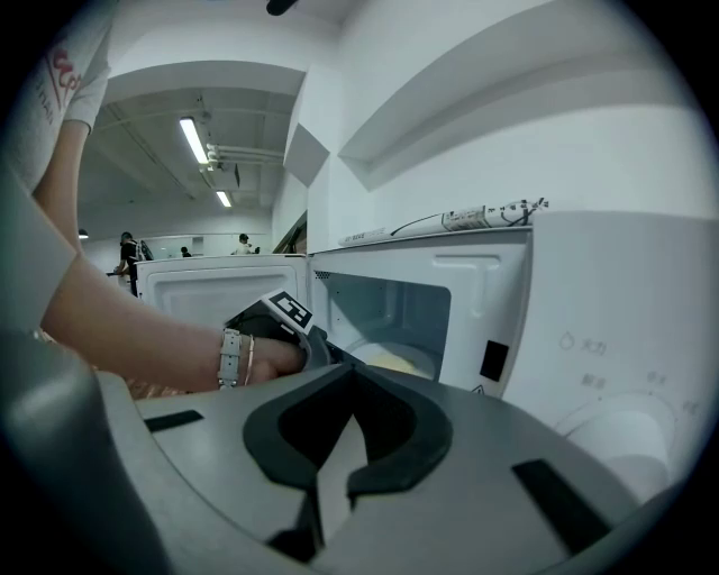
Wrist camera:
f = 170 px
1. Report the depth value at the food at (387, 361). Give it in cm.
29.7 cm
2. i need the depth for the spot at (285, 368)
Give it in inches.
6.2 in
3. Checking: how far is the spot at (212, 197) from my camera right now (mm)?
3743 mm
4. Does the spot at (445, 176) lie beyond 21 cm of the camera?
Yes
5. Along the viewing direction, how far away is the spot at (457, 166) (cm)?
37.0 cm
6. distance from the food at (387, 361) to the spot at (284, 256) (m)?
0.276 m
